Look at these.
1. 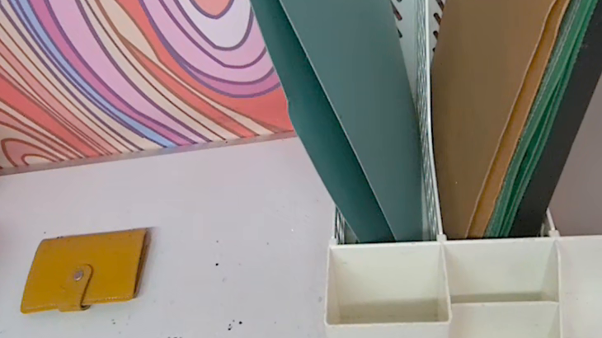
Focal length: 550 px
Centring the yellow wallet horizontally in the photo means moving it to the right.
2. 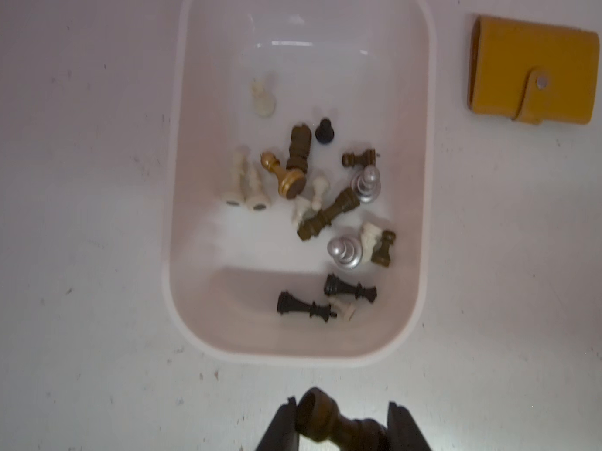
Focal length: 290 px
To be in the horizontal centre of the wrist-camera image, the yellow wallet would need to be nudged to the left.
